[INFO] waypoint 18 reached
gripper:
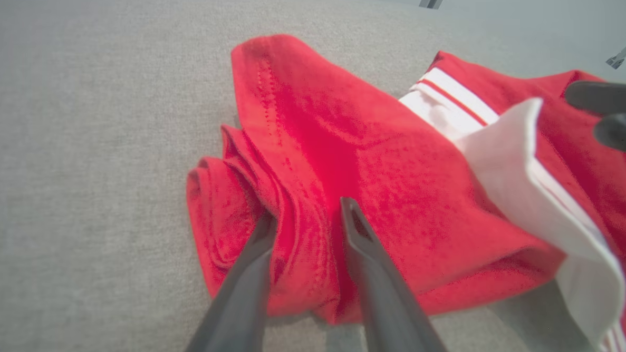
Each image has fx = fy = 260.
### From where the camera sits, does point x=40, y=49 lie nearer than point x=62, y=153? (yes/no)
No

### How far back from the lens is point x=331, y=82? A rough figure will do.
~10 cm

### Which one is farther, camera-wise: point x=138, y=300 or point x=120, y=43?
Point x=120, y=43

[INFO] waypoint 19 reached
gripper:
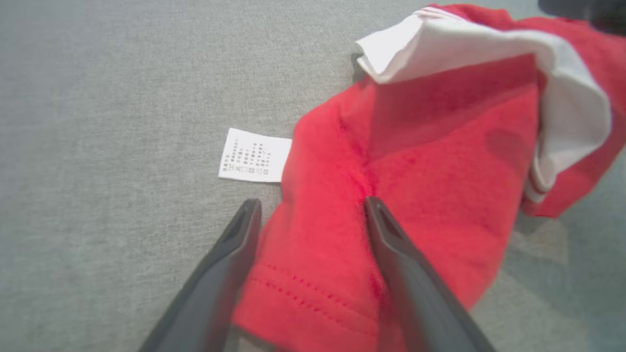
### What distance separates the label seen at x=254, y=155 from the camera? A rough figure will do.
~12 cm

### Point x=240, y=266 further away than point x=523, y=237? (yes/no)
No

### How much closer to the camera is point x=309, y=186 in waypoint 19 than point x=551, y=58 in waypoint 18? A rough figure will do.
20 cm

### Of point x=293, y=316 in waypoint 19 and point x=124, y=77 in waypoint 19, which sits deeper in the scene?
Point x=124, y=77 in waypoint 19

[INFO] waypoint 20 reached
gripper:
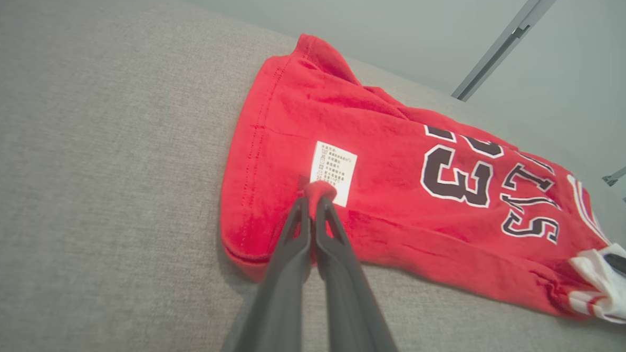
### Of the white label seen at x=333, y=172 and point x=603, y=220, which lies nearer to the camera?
The white label seen at x=333, y=172

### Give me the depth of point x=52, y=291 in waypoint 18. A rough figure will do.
~9 cm

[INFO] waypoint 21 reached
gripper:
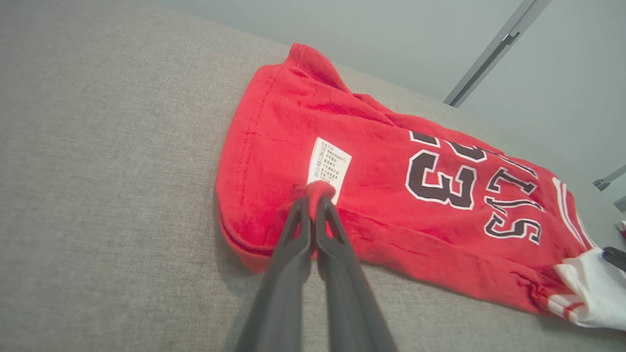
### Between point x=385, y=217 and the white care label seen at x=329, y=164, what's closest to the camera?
The white care label seen at x=329, y=164

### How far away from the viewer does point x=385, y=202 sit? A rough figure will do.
~19 cm

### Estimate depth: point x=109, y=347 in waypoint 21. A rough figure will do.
~10 cm

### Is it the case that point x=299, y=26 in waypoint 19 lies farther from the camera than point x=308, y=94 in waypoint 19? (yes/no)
Yes

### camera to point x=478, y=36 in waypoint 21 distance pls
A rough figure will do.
~61 cm

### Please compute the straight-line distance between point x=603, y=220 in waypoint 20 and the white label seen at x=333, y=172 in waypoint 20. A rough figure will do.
~40 cm

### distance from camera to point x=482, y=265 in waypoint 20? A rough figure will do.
~16 cm

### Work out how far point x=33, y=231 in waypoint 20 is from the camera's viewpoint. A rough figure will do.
~10 cm

